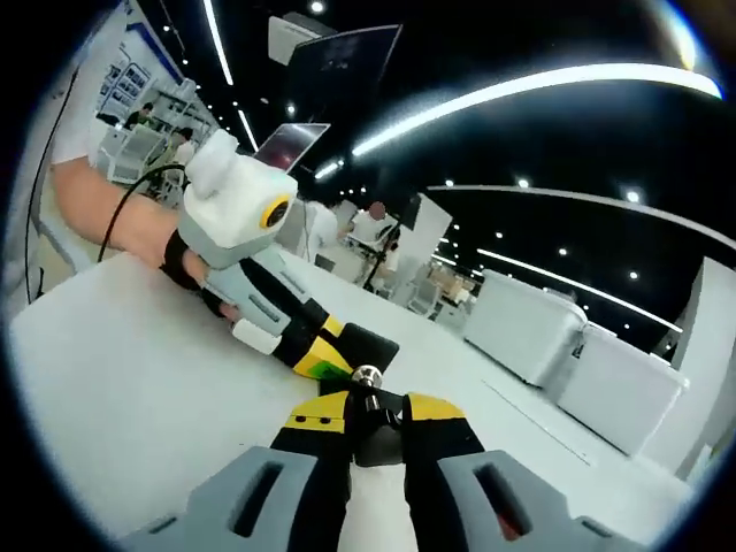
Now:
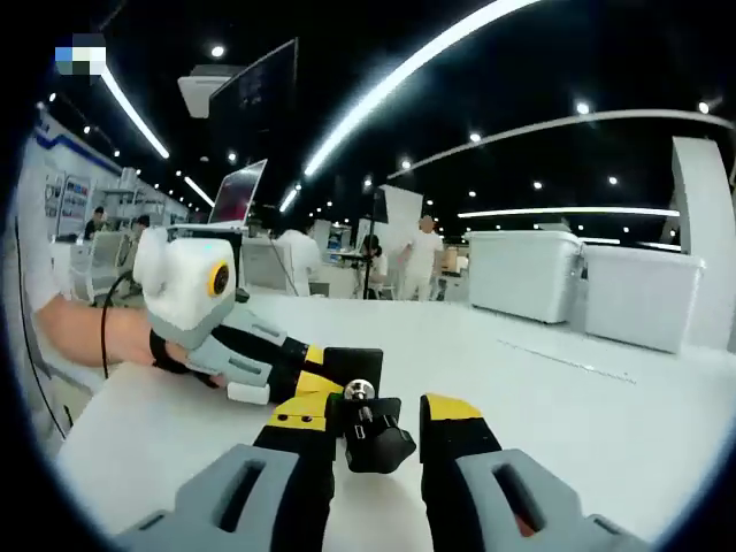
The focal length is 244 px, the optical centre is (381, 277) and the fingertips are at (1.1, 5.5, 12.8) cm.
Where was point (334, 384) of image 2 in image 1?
[345, 362]
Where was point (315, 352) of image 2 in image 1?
[333, 323]
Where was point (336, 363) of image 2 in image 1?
[352, 342]
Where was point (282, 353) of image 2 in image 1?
[302, 311]
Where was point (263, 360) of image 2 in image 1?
[283, 310]
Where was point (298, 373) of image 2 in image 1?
[313, 337]
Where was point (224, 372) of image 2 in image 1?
[240, 305]
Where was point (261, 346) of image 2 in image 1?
[284, 296]
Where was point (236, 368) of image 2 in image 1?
[254, 306]
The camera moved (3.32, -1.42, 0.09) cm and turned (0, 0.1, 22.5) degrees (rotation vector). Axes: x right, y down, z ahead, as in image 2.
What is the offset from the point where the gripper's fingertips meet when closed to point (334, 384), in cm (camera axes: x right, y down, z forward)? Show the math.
Same point in image 1: (345, 362)
Lens distortion: too large to triangulate
Depth by eye: about 17.2 cm
Right of the camera: about -3.6 cm
Down from the camera: about 8.2 cm
Offset = (right, down, depth) - fingertips = (-3.6, 8.2, 17.2) - (1.1, 5.5, 12.8) = (-4.7, 2.7, 4.4) cm
Between the fingers? no
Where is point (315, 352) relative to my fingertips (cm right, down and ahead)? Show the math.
Same point in image 1: (333, 323)
Lens distortion: too large to triangulate
Depth by eye: about 19.8 cm
Right of the camera: about -5.6 cm
Down from the camera: about 6.5 cm
Offset = (right, down, depth) - fingertips = (-5.6, 6.5, 19.8) - (1.1, 5.5, 12.8) = (-6.7, 1.0, 7.0) cm
Between the fingers? no
